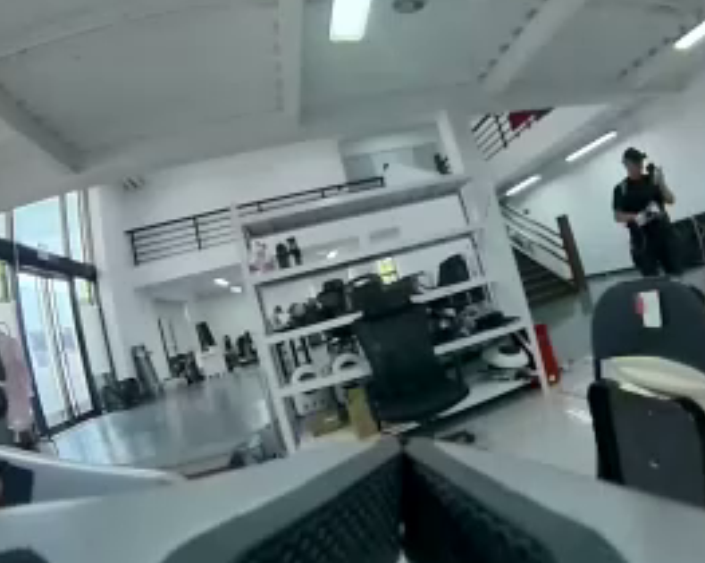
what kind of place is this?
a large indoor workshop or office space
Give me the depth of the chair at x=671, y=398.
66 centimetres
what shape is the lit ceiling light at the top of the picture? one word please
rectangular
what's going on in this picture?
a tilted view of a bright, white-walled room with a cluttered shelving unit, black chairs, and a person in dark clothes standing near some stairs.
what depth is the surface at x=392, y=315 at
267 centimetres
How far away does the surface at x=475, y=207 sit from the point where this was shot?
334 centimetres
